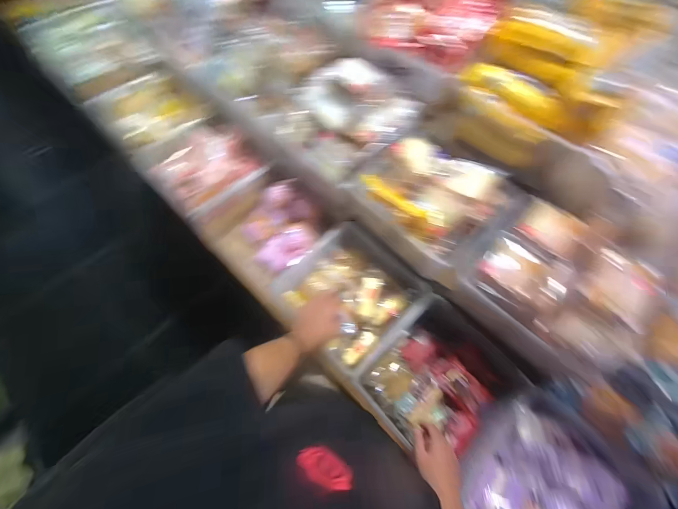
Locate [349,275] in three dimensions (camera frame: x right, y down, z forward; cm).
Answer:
(3.1, 5.9, 82.3)

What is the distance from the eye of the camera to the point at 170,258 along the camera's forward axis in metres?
1.908

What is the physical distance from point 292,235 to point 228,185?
247 millimetres

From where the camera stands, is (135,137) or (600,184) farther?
(135,137)

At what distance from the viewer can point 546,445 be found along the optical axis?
2.023 ft

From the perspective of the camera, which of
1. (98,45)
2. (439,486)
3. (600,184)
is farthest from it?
(98,45)

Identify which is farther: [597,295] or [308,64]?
[308,64]

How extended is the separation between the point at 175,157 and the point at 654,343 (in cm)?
126.5

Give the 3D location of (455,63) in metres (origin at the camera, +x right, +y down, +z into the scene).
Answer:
(0.267, -0.440, 0.673)

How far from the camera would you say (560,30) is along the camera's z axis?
21.99 inches

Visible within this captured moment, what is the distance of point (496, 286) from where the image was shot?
57.8 centimetres

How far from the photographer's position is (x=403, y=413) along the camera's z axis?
0.681 metres

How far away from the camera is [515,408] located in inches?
24.32

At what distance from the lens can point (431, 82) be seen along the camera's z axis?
69.4 centimetres

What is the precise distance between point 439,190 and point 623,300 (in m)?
0.383

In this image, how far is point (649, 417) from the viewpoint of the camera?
57.2 cm

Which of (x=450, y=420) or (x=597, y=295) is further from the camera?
(x=450, y=420)

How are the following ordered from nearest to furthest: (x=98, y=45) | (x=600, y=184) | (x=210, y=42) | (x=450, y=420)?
(x=600, y=184) → (x=450, y=420) → (x=210, y=42) → (x=98, y=45)

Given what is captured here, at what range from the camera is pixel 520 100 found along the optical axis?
2.120ft

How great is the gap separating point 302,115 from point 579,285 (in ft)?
2.342

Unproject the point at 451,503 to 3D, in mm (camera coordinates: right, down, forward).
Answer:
(198, 440, 518)

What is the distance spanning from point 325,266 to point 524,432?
0.589m

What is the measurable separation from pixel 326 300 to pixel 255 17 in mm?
893
